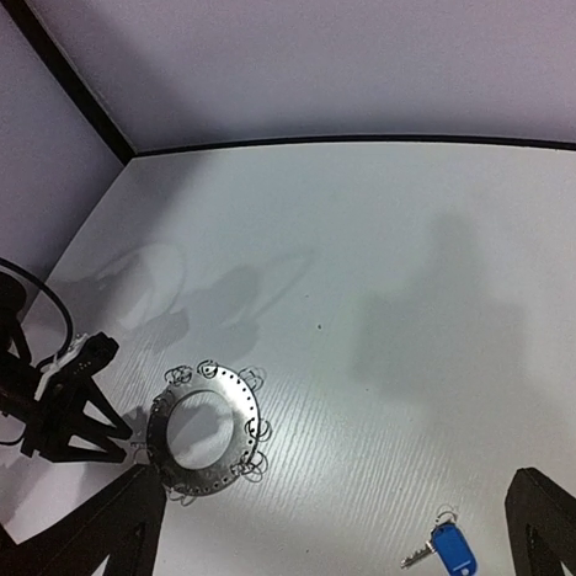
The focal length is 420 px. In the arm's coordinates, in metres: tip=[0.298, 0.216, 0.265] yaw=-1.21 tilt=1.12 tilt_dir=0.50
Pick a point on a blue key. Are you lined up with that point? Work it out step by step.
Blue key: pixel (453, 545)
Going straight down, the gripper lands at: (427, 536)
Gap right in the picture ≈ 0.020 m
Gap up in the picture ≈ -0.010 m
Picture right, in the arm's axes = (cos(yaw), sin(yaw)) = (cos(-1.21), sin(-1.21)) = (0.353, -0.936)
Picture up, in the arm's axes = (-sin(yaw), cos(yaw)) = (0.936, 0.353)
Move = gap right * picture right + gap up * picture up = 0.020 * (0.353, -0.936) + (-0.010) * (0.936, 0.353) = (-0.002, -0.022) m
Target = tip + move = (0.298, 0.216) + (-0.002, -0.022) = (0.296, 0.194) m
Length of the move = sqrt((-0.002)^2 + (-0.022)^2) = 0.022 m
Lined up (within 0.02 m)? 0.022 >= 0.02, so no
